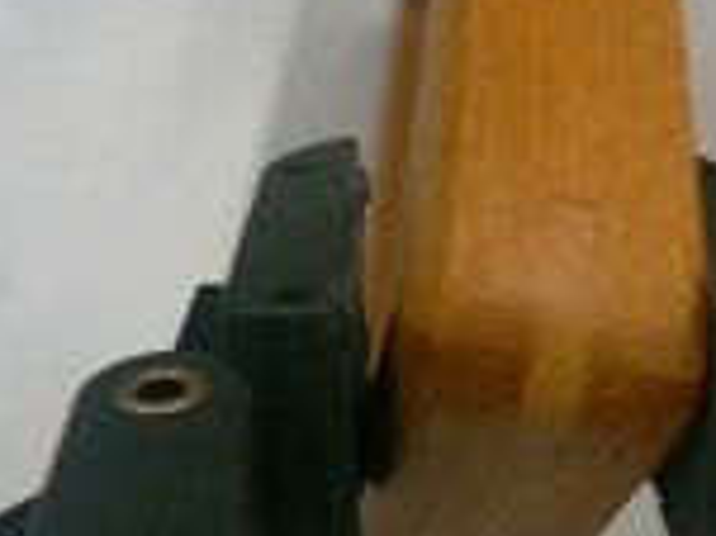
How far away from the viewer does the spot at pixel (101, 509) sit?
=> 65 mm.
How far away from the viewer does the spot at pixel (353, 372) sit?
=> 83 mm.
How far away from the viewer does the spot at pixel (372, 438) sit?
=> 89 mm.
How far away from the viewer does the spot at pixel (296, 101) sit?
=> 250 mm.
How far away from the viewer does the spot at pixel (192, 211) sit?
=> 230 mm.
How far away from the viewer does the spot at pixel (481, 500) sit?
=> 90 mm.
